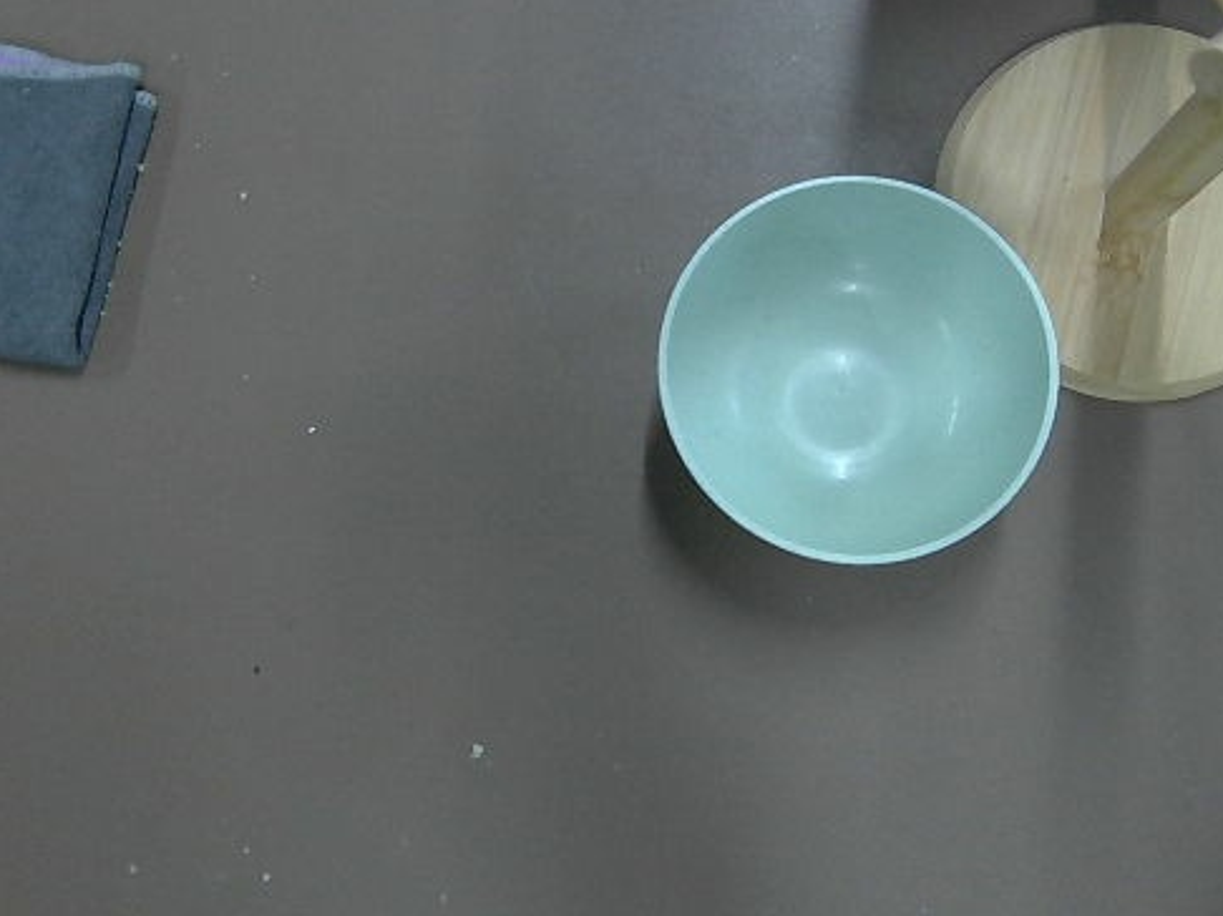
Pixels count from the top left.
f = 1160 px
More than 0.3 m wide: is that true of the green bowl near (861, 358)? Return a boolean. False
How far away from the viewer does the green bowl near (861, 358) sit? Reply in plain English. The distance from the camera to the green bowl near (861, 358) is 44 cm.
